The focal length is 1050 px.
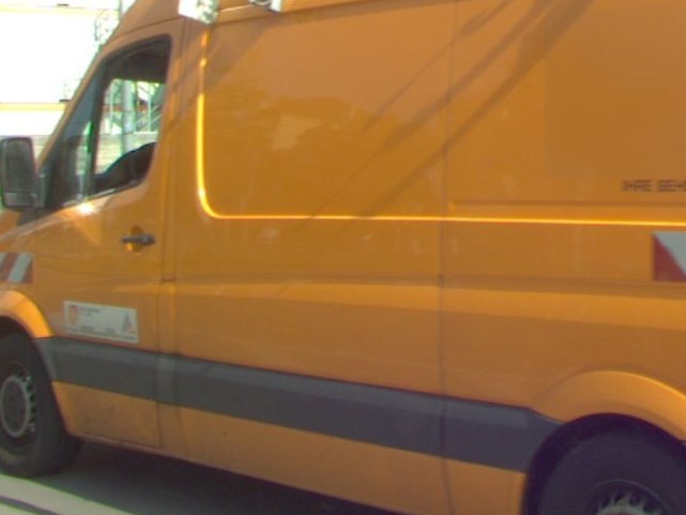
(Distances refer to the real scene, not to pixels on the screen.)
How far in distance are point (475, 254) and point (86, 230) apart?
2.35 metres

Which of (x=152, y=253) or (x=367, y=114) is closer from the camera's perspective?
(x=367, y=114)

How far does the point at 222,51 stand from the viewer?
180 inches

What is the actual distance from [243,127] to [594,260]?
182cm

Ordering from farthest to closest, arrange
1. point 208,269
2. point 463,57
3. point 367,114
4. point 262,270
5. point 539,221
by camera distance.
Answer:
1. point 208,269
2. point 262,270
3. point 367,114
4. point 463,57
5. point 539,221

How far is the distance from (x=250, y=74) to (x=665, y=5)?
194 cm

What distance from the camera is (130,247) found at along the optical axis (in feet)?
16.3

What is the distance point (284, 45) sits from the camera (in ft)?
14.1

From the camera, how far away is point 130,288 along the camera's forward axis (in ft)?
16.3

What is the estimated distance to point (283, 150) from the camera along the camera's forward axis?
14.0 feet

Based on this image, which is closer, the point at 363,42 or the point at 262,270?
the point at 363,42

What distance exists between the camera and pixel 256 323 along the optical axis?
14.2 ft

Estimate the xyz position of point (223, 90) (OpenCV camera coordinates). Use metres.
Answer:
(-0.48, -0.67, 4.52)

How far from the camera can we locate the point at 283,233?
4.21 meters

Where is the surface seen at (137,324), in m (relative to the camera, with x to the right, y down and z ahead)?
(-0.86, 0.27, 4.97)

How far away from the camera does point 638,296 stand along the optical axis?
9.94 feet

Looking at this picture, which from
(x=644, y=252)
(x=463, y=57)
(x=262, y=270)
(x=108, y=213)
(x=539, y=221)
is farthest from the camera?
(x=108, y=213)

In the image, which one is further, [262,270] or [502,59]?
[262,270]

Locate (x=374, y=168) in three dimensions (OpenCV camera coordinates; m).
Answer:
(0.11, -0.31, 3.88)

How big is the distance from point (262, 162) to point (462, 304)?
1.20 meters

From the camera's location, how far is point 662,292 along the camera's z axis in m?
2.96

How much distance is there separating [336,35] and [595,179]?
52.3 inches

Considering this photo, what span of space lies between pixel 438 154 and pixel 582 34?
2.26 feet
